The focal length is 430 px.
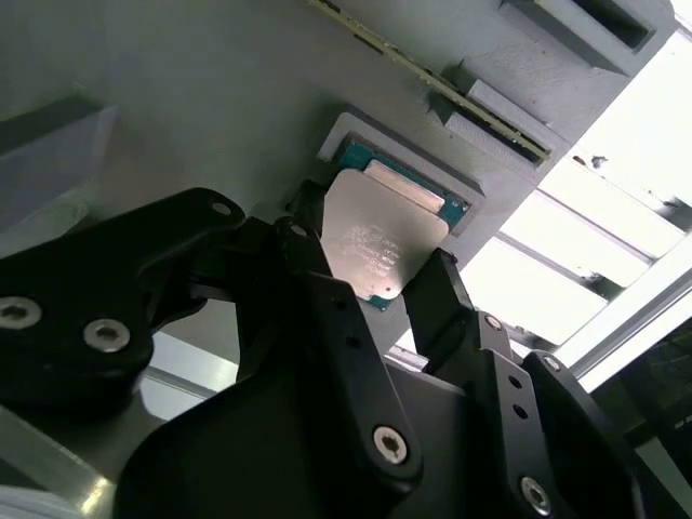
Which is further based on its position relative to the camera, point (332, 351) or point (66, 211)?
point (66, 211)

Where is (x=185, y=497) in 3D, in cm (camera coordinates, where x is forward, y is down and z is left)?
(5.2, 2.9, 1.9)

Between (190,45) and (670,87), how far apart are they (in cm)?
15.9

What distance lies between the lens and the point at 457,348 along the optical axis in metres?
0.12

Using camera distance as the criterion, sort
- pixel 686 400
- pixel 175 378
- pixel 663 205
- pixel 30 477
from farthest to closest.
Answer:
pixel 686 400, pixel 175 378, pixel 663 205, pixel 30 477

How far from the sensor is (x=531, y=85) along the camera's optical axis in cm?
13.6

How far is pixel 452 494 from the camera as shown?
6.6 centimetres

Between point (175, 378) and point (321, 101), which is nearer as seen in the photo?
point (321, 101)

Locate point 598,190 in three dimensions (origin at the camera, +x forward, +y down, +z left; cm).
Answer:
(16.2, -2.5, -9.7)

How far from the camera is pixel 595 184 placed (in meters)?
0.16

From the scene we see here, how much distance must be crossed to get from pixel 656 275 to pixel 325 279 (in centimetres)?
16.3

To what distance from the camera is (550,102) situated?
0.454 ft

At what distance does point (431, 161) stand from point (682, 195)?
10.2 centimetres

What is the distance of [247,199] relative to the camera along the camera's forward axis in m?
0.16

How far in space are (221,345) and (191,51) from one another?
0.422 ft

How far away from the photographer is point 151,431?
0.06 meters

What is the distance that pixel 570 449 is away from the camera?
91 millimetres

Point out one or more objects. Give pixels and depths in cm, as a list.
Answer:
- cpu (380, 233): 14.2 cm
